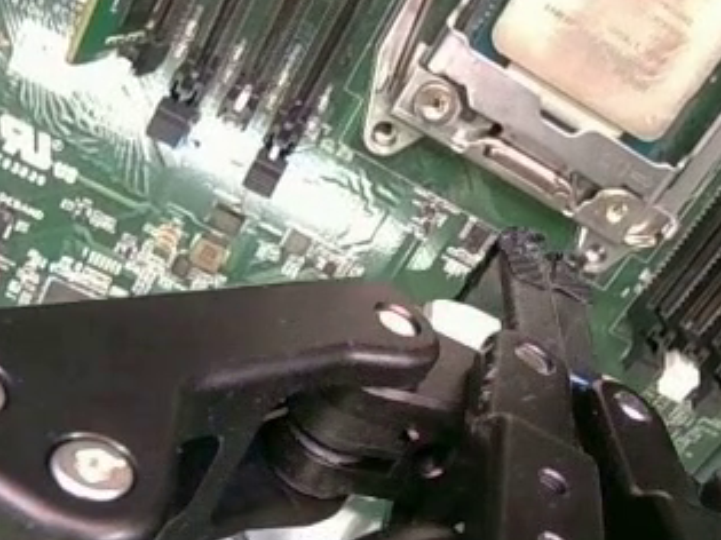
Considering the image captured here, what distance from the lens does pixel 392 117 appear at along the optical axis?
19.6cm

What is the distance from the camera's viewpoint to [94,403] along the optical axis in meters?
0.077

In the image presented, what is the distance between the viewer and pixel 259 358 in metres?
0.095

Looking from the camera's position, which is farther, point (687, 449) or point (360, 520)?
point (360, 520)

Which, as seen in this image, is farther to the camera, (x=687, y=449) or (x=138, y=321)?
(x=687, y=449)

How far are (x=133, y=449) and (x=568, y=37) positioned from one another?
135 millimetres

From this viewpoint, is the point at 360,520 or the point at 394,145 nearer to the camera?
the point at 394,145

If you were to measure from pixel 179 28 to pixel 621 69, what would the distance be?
0.088m

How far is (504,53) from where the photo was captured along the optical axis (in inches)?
7.17

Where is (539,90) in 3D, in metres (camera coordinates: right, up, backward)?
(0.037, 0.037, -0.186)

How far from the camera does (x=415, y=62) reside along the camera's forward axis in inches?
7.40

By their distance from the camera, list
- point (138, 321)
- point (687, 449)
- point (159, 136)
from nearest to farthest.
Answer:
point (138, 321), point (159, 136), point (687, 449)

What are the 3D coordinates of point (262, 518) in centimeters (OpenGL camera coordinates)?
(-1.1, -2.8, -10.3)

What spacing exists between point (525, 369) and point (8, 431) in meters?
0.068

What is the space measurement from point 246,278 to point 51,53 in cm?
6.1

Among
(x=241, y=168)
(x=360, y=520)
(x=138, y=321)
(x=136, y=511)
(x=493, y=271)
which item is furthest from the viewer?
(x=360, y=520)

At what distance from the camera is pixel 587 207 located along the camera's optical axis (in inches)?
7.78

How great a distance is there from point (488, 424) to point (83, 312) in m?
0.044

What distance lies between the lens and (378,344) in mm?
108

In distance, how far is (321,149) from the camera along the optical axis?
20.1 centimetres

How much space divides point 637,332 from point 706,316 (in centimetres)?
1.8

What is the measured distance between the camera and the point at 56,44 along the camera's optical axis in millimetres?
195

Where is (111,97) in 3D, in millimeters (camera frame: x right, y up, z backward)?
(-51, 35, -198)
